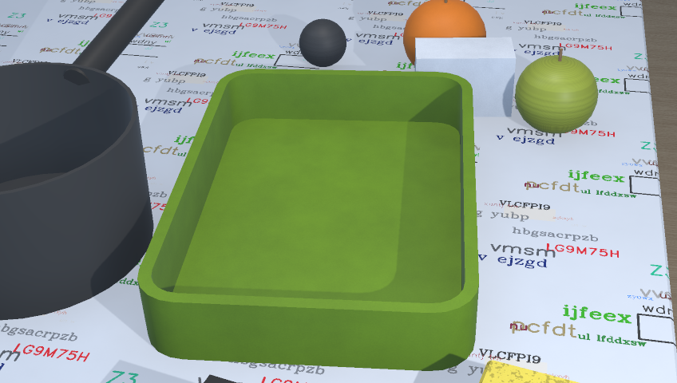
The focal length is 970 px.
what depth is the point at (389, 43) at 913 mm.
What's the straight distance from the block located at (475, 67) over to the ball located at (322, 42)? About 149 mm apart.
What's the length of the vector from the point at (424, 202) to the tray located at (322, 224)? 77 mm
